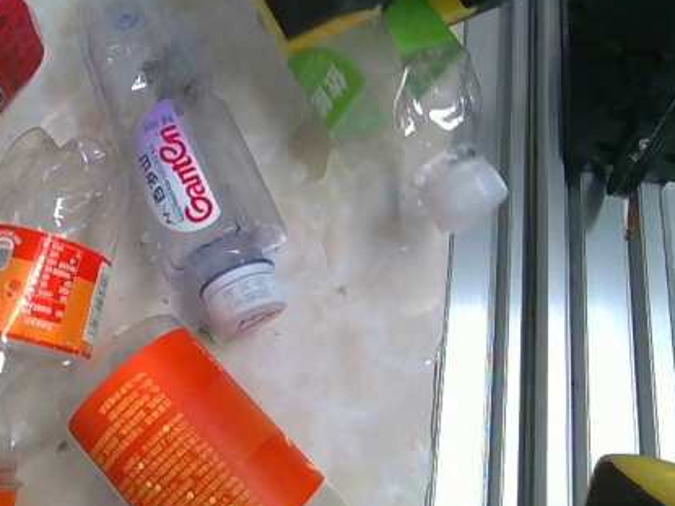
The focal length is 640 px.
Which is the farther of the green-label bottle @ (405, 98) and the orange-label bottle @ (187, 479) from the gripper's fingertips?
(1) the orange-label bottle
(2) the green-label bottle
(2)
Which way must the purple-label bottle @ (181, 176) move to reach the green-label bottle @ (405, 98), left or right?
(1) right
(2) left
(1)
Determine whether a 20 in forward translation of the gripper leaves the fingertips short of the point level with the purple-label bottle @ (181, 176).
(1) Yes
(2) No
(2)
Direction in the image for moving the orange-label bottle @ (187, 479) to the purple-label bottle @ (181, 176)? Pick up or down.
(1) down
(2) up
(2)
